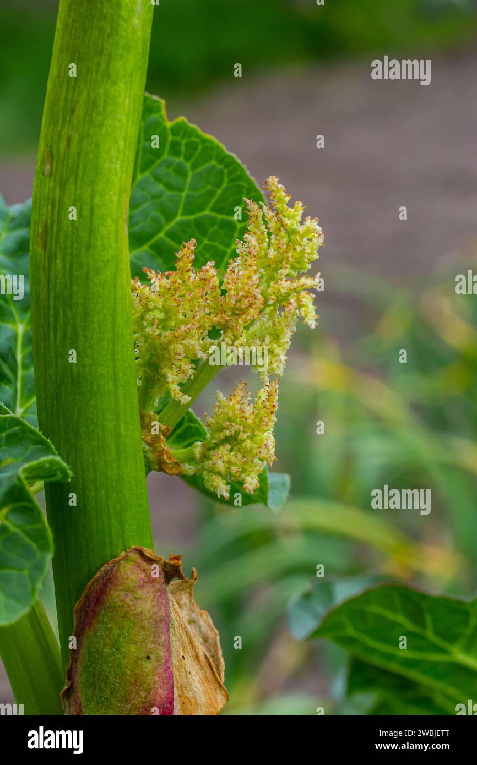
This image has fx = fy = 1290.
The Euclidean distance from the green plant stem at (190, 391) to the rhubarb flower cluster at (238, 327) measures 2.6 cm.
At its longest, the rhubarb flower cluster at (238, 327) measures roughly 9.3 cm.
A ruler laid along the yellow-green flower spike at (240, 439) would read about 3.6 cm.
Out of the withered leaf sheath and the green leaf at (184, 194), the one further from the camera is the green leaf.
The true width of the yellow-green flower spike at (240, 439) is 2.1 cm.
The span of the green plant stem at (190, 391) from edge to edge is 0.5 cm.
